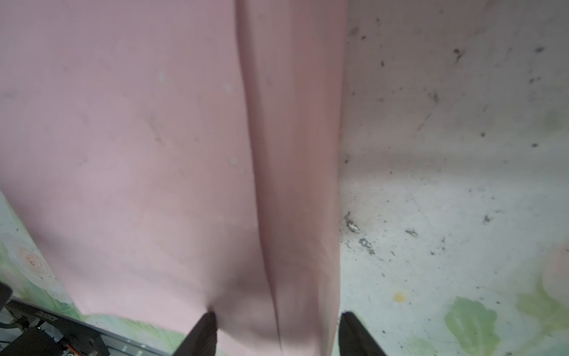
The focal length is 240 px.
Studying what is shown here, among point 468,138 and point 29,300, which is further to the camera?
point 29,300

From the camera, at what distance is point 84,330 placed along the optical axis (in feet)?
1.062

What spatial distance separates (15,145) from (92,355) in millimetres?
421

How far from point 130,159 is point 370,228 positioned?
127 millimetres

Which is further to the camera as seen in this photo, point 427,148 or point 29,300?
point 29,300

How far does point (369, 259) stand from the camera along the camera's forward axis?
152 mm

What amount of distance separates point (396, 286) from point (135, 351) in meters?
0.361

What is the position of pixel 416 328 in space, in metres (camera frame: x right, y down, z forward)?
(0.092, 0.099, 0.162)

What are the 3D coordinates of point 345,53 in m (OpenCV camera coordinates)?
(0.028, -0.054, 0.113)

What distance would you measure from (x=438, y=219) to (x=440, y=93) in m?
0.062

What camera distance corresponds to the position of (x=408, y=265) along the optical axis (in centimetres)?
14.5

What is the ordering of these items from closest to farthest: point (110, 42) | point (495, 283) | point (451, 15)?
point (110, 42)
point (451, 15)
point (495, 283)

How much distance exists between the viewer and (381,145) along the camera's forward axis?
12.4 centimetres

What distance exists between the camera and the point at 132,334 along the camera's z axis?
11.51 inches

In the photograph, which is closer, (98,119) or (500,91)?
(98,119)

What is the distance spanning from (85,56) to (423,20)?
12.0 cm

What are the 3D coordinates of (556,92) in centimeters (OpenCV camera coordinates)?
(10.8, -3.2, 9.9)

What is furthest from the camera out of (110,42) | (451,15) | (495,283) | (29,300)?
(29,300)

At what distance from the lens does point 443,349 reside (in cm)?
16.3

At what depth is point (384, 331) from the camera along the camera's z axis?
171mm

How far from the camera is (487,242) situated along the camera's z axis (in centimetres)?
12.7

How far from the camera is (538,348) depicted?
143mm

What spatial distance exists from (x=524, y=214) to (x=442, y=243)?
3.7 centimetres
